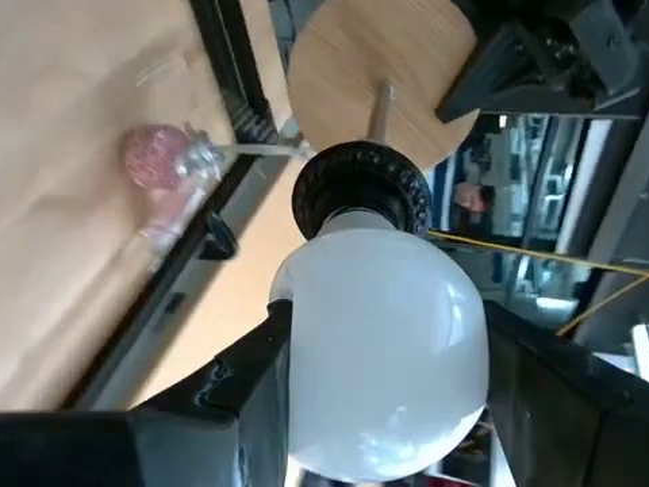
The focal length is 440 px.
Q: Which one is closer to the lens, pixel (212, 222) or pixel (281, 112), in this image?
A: Pixel (212, 222).
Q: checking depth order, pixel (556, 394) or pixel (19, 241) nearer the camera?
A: Pixel (556, 394).
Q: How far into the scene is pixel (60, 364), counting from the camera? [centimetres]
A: 37.8 centimeters.
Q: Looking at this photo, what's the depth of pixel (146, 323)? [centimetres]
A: 45.6 centimeters.
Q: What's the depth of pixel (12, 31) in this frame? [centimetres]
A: 31.3 centimeters.
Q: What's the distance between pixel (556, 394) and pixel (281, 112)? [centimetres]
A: 71.3 centimeters.
